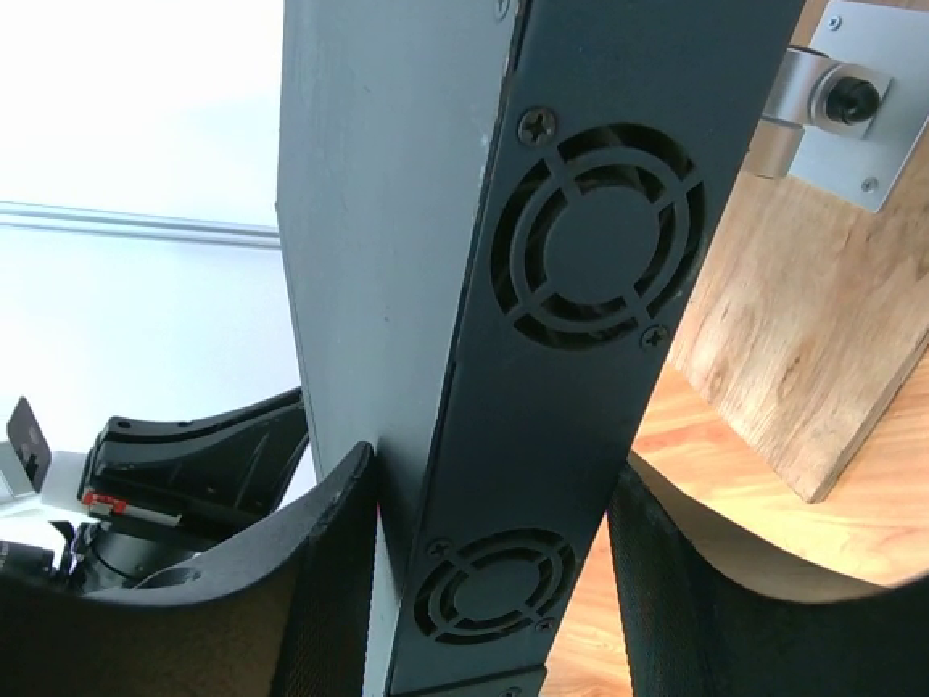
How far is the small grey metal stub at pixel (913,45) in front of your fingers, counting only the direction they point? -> 259 mm
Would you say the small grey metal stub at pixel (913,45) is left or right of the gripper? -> right
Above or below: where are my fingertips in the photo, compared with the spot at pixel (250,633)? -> above
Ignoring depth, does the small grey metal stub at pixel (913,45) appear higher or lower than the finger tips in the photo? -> higher
